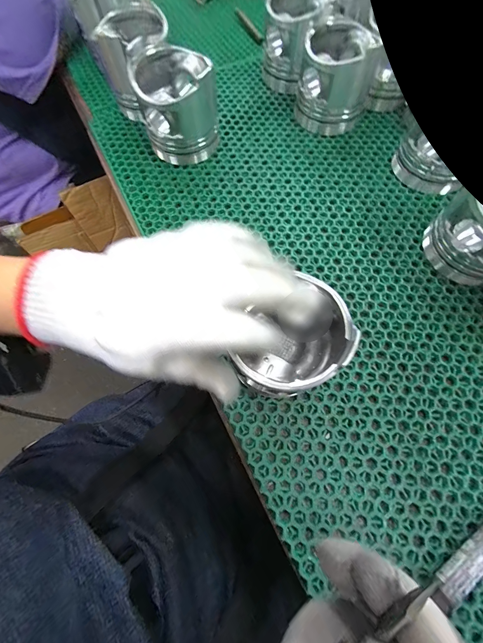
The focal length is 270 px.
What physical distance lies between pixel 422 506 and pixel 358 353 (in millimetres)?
128

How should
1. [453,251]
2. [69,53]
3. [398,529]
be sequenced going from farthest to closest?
[69,53]
[453,251]
[398,529]

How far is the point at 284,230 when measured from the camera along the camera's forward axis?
1.011 ft

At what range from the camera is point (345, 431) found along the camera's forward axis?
0.234 m

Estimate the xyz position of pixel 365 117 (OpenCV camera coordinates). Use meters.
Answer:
(0.170, -0.280, 0.367)

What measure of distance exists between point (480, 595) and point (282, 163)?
444mm

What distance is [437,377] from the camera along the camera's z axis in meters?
0.246

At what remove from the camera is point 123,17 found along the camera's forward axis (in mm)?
329

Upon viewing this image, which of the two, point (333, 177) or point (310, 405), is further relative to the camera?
point (333, 177)

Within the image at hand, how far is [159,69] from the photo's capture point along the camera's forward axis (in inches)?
12.19

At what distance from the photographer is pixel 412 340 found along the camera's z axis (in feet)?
0.851

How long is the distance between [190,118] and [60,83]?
32.7cm

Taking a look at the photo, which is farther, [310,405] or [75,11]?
[75,11]

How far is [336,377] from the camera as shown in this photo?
9.83 inches

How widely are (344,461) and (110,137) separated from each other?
18.74 inches

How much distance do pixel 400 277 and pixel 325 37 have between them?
31.2 centimetres

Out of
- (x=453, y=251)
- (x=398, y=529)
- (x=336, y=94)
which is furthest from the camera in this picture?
(x=336, y=94)

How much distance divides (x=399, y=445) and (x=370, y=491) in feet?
0.147

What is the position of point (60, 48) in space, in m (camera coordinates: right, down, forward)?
(-0.278, -0.420, 0.412)

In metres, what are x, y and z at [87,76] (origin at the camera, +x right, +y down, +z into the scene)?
(-0.242, -0.384, 0.419)

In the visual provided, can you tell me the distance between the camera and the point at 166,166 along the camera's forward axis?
1.138ft

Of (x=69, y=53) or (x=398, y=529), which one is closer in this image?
(x=398, y=529)

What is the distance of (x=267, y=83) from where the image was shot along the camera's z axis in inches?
15.58
